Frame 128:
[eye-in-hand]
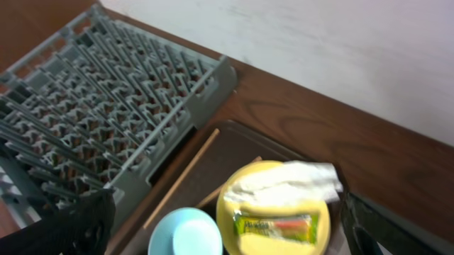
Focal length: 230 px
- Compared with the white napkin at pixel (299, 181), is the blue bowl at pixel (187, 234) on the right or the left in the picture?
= left
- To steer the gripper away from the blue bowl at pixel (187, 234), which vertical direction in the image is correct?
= up
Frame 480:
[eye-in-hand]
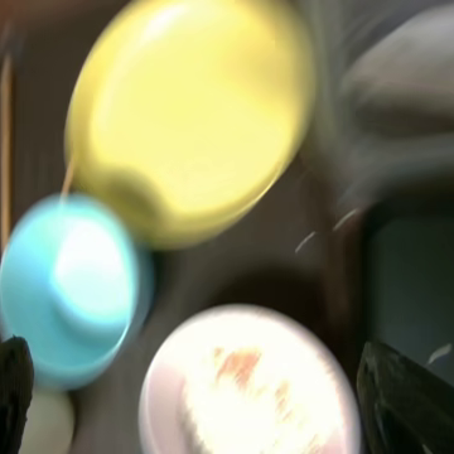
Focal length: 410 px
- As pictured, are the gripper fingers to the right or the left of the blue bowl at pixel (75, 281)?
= right
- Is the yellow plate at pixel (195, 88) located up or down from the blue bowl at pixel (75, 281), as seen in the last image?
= up
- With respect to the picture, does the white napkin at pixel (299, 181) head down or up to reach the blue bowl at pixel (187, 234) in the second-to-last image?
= down
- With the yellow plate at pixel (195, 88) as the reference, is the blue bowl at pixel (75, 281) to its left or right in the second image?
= left
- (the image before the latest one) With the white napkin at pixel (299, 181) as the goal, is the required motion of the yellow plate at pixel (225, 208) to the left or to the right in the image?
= right
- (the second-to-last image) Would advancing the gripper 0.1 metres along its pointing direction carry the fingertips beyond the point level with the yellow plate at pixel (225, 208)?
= Nope.
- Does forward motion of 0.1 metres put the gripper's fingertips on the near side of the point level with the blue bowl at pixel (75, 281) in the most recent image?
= Yep.
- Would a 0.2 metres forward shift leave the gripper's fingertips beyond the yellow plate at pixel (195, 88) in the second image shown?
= Nope.
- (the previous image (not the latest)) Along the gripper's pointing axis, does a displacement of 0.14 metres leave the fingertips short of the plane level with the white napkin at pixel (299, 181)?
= Yep.
